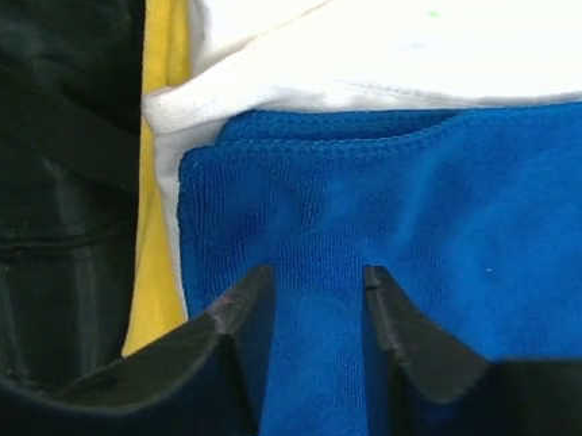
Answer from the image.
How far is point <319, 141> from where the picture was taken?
17.6 centimetres.
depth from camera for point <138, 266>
22.5 centimetres.
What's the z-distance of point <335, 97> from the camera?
17.6 centimetres.
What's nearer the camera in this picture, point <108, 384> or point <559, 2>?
Point <108, 384>.
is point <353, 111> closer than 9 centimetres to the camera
Nope.
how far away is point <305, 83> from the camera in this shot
17.1 centimetres.
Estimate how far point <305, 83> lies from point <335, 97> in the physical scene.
1.1 centimetres.
